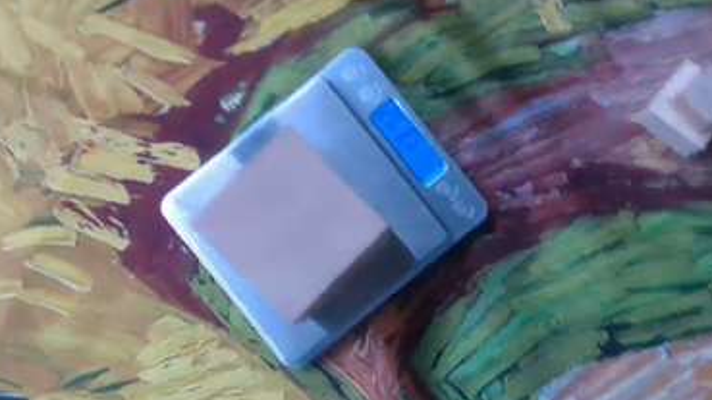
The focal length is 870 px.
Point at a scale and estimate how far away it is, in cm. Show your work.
Position in the image: (350, 113)
Edges: (225, 289), (426, 126)
Size in pixels = √((426 − 225)² + (289 − 126)²) = 259 px
Real size ≈ 12.5 cm
Depth = focal length × real size / size in pixels = 870 × 12.5 / 259 = 42.0 cm
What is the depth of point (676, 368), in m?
0.431
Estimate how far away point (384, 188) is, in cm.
42.1
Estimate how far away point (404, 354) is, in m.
0.430
